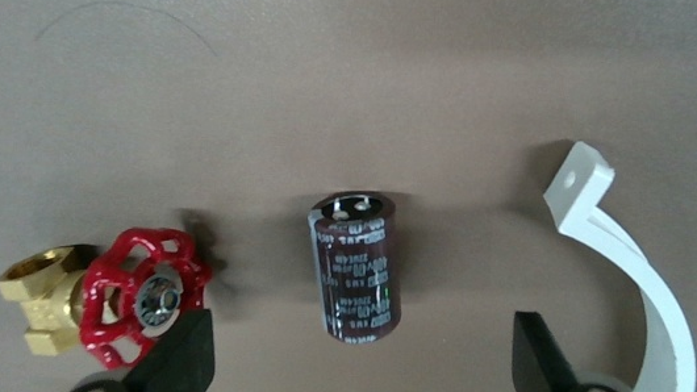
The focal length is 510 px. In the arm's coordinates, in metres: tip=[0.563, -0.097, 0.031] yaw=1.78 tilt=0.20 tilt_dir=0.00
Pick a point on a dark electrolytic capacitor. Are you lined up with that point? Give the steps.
Dark electrolytic capacitor: pixel (355, 266)
Spot straight below the gripper: (365, 319)
Offset right in the image ≈ -0.002 m
Offset up in the image ≈ 0.021 m
Image right, in the arm's axes = (cos(yaw), sin(yaw)) = (cos(1.78), sin(1.78)) = (-0.208, 0.978)
Image up, in the arm's axes = (-sin(yaw), cos(yaw)) = (-0.978, -0.208)
Move = offset right · image right + offset up · image up = -0.002 · (-0.208, 0.978) + 0.021 · (-0.978, -0.208) = (-0.020, -0.006) m
New position = tip + move = (0.563, -0.097) + (-0.020, -0.006) = (0.543, -0.103) m
Length of the move = √((-0.020)² + (-0.006)²) = 0.021 m
Lined up (within 0.02 m)? 0.021 ≥ 0.02, so no
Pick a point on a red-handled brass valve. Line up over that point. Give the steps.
Red-handled brass valve: pixel (122, 295)
Spot straight below the gripper: (365, 319)
Offset right in the image ≈ -0.077 m
Offset up in the image ≈ 0.015 m
Image right, in the arm's axes = (cos(yaw), sin(yaw)) = (cos(1.78), sin(1.78)) = (-0.208, 0.978)
Image up, in the arm's axes = (-sin(yaw), cos(yaw)) = (-0.978, -0.208)
Move = offset right · image right + offset up · image up = -0.077 · (-0.208, 0.978) + 0.015 · (-0.978, -0.208) = (0.001, -0.078) m
New position = tip + move = (0.563, -0.097) + (0.001, -0.078) = (0.564, -0.175) m
Length of the move = √(0.001² + (-0.078)²) = 0.078 m
Lined up before the move (within 0.02 m)? 0.078 ≥ 0.02, so no
